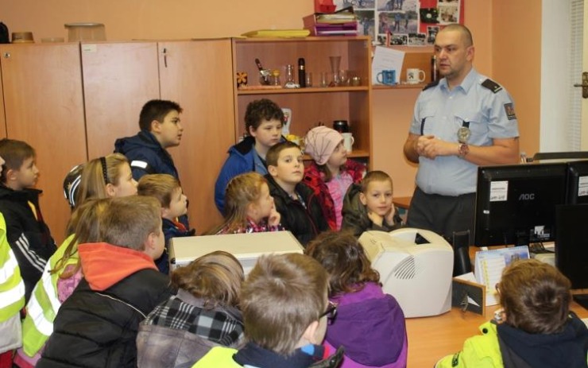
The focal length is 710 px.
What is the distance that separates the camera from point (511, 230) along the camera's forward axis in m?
2.90

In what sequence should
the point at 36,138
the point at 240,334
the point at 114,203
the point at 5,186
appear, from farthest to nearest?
1. the point at 36,138
2. the point at 5,186
3. the point at 114,203
4. the point at 240,334

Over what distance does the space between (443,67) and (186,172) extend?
1934 mm

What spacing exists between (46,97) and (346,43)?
86.4 inches

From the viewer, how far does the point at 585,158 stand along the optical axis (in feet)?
10.5

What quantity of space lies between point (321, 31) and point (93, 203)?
2.76 metres

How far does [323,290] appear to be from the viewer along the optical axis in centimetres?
167

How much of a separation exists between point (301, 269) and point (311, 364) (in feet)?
0.72

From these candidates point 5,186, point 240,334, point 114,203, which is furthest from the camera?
point 5,186

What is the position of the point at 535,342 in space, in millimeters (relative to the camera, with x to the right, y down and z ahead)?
(656, 432, 1938)

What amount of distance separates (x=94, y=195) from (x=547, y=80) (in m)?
3.33

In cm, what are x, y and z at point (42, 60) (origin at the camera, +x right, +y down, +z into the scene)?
(-164, -81, 466)

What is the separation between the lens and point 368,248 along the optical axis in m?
2.68

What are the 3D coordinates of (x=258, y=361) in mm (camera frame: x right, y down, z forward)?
(-78, 389, 1566)

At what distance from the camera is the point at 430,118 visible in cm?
398

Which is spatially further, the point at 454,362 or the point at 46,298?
the point at 46,298

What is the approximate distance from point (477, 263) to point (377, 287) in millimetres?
713

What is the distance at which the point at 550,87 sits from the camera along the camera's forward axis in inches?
199

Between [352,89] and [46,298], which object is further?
[352,89]

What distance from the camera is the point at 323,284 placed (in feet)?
5.53

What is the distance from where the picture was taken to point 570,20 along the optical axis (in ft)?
16.3

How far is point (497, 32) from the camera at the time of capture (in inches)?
221

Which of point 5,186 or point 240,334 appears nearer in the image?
point 240,334
